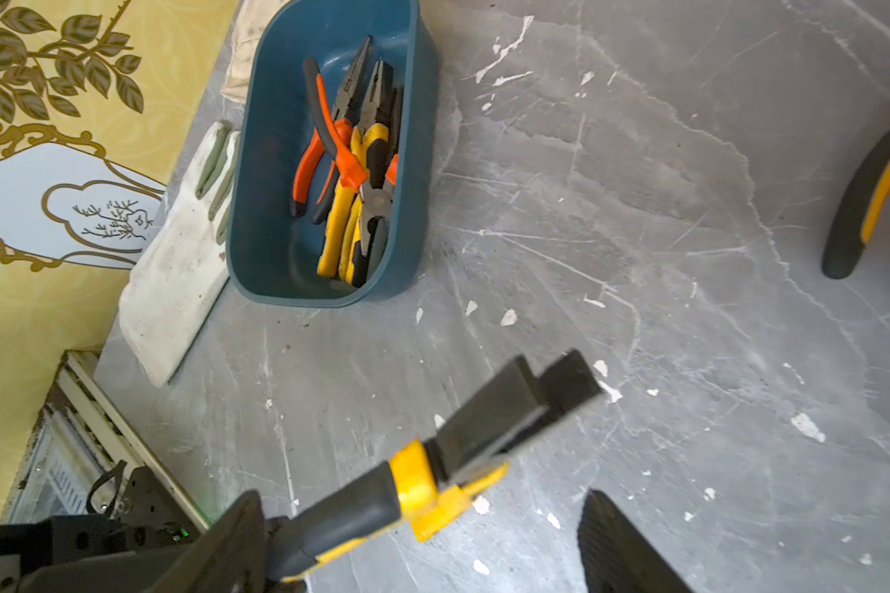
In gripper coordinates, the vertical delta from the gripper's pointing axis to the pliers at 349,88 is 46 mm up.
Relative to the end effector, the pliers at 349,88 falls on the left.
The gap from the gripper tips to the dark teal storage box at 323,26 is around 389 mm.
